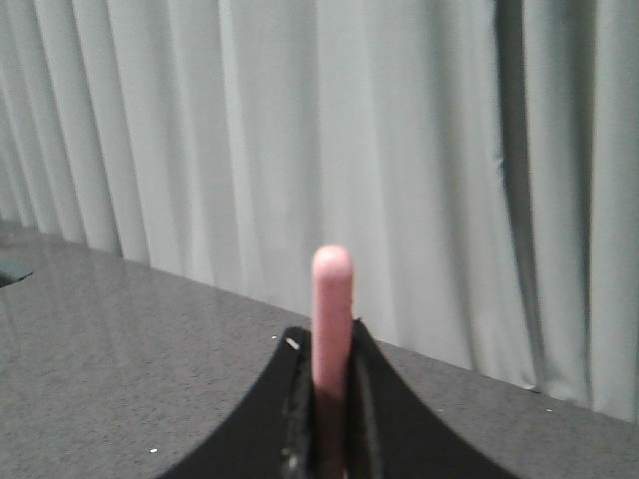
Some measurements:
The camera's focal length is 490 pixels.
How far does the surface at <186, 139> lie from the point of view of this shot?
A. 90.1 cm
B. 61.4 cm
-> A. 90.1 cm
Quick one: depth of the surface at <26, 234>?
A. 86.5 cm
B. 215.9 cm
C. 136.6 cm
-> C. 136.6 cm
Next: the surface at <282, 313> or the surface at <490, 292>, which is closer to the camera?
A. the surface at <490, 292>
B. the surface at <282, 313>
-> A. the surface at <490, 292>
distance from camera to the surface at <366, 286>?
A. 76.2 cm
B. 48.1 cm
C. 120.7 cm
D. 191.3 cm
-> A. 76.2 cm
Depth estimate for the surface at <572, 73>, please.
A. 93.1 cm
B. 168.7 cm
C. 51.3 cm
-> C. 51.3 cm
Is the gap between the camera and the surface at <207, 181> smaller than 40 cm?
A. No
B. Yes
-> A. No
